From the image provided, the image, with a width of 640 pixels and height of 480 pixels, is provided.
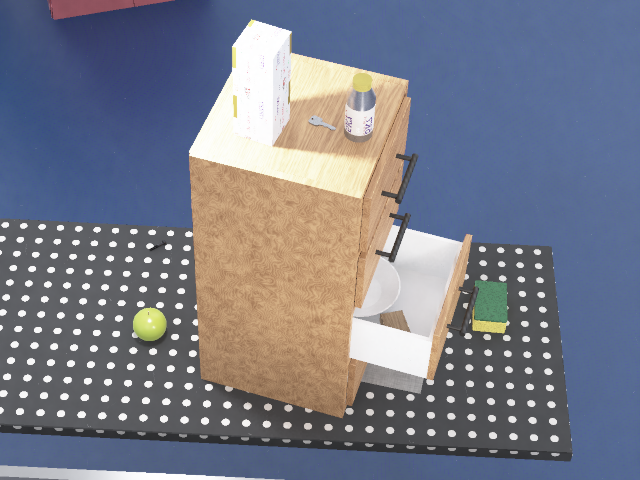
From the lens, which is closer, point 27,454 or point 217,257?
point 217,257

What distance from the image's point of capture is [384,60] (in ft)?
13.883

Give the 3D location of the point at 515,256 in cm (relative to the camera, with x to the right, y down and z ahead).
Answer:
(40.4, 3.4, 278.4)

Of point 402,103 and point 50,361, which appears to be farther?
point 50,361

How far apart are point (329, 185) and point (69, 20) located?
2.456m

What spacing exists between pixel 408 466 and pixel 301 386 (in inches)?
34.26

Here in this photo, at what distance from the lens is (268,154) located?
2.112m

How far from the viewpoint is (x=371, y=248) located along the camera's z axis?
2223mm

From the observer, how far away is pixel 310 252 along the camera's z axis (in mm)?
2185

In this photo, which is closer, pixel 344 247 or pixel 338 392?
pixel 344 247

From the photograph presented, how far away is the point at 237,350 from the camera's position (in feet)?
8.033

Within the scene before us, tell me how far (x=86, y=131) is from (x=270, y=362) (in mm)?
1731

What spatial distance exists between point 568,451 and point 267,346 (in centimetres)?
58.8

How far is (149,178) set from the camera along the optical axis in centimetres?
385.9

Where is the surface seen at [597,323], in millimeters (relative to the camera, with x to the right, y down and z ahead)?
(734, 221, 3567)

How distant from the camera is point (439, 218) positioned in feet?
12.454

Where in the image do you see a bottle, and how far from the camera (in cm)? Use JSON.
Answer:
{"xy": [360, 109], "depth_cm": 208.3}

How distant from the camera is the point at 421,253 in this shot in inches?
98.11
